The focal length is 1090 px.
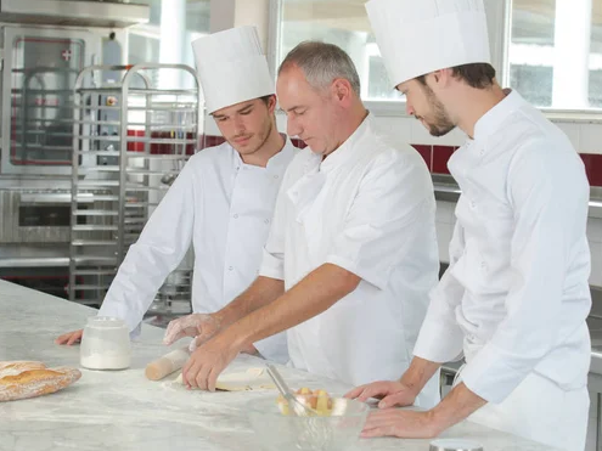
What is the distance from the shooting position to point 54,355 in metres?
2.31

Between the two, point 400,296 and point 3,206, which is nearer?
point 400,296

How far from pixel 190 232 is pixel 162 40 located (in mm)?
4331

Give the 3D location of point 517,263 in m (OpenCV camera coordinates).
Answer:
(0.36, 0.06, 1.78)

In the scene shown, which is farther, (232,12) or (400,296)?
(232,12)

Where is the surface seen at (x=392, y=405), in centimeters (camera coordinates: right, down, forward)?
(16, 32, 190)

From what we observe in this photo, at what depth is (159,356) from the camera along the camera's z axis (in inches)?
91.6

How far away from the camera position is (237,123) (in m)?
2.82

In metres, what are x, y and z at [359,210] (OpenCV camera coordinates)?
(0.13, -0.03, 2.35)

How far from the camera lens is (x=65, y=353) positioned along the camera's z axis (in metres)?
2.34

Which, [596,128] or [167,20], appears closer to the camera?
[596,128]

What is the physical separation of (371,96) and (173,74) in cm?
233

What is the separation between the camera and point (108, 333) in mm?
2171

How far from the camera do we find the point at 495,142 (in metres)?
1.90

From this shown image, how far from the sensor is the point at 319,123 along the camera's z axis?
7.99 feet

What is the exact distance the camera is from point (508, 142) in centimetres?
188

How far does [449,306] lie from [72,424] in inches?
29.8

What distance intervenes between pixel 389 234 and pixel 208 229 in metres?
0.79

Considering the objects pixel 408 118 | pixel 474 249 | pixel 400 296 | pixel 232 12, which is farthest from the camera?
pixel 232 12

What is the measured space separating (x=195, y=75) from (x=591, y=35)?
2.66 m

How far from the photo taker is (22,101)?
232 inches

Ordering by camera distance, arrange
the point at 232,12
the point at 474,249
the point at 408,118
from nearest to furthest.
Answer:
1. the point at 474,249
2. the point at 408,118
3. the point at 232,12

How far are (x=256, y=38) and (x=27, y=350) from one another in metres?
1.15
